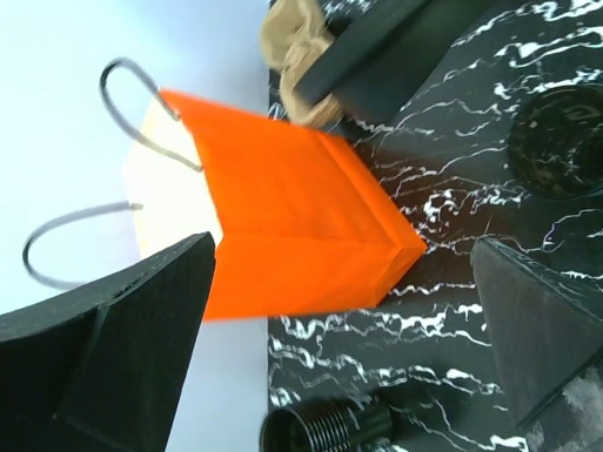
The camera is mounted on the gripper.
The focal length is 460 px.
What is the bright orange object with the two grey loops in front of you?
A gift or shopping bag
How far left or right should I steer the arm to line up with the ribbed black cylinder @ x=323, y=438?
left: 0.023 m
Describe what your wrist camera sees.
A bright orange bag with grey loop handles is on a black surface with white marble-like veins, next to a pale wall. Around it are a ribbed black cylindrical object, a dark round object and some tan and black items. Two dark gripper fingers reach in from the left and right edges, with nothing held between them.
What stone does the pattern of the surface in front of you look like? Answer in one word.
Marble
